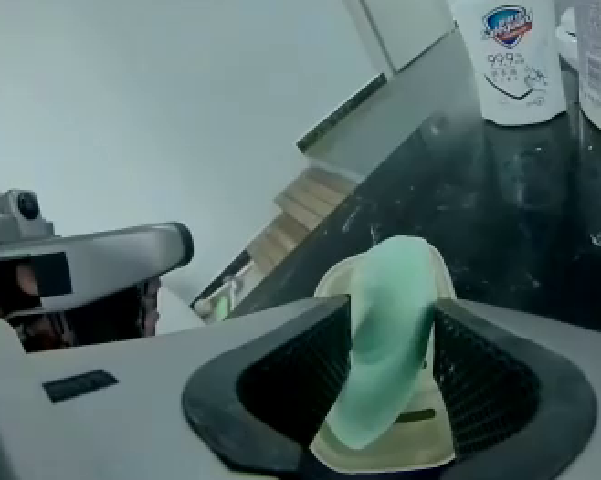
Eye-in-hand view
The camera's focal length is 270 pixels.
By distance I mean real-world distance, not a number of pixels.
Based on this photo, what's the distance between the spot at (168,236) and the spot at (145,57)? Tell me briefly. Estimated: 1.65 meters.
Based on this photo, what's the distance between the spot at (347,125) and the spot at (302,95)? Tell me briefly. Estimated: 0.36 meters.
Based on this photo, what's the distance between the spot at (413,323) and the spot at (190,296)? Tell me briefly. Estimated: 2.03 meters.
